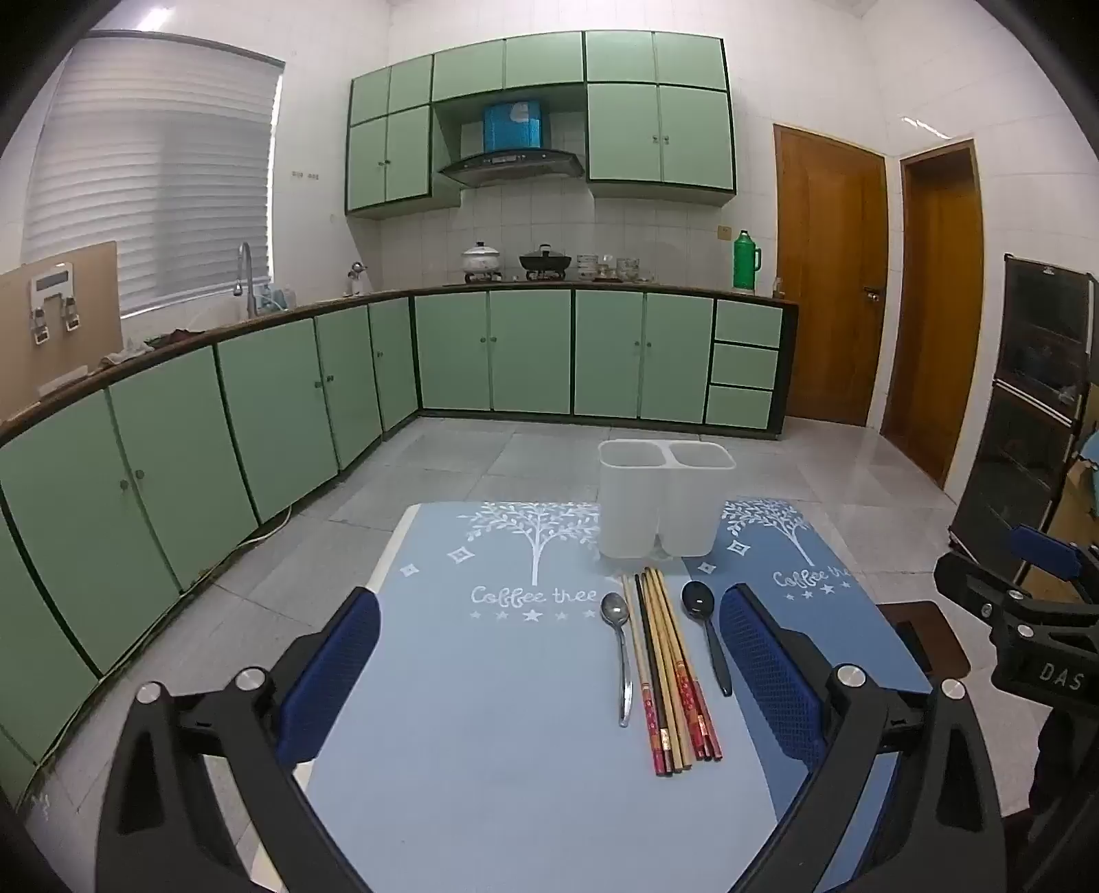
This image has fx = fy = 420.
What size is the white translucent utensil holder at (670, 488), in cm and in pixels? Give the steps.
Real size ≈ 13.2 cm
Edges: (666, 440), (666, 551)
Size in the image = 551 − 440 = 111 px
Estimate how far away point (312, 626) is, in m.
0.976
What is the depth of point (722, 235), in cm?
217.1
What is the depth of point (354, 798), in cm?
21.0
